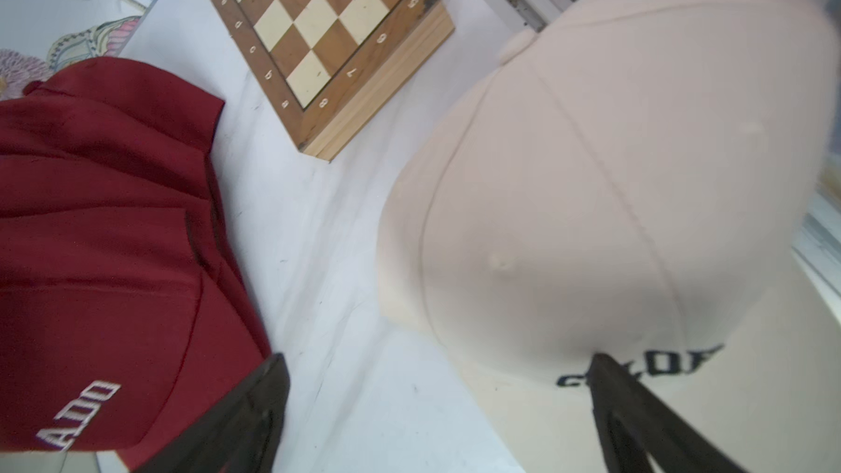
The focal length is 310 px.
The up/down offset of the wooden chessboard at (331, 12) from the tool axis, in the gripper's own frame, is 9.6 cm up.
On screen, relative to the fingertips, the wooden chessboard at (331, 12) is higher.
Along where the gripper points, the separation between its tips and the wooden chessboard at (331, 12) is 16.0 cm.
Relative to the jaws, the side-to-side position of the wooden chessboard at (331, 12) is 6.8 cm to the left.
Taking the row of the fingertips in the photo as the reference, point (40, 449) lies below it.
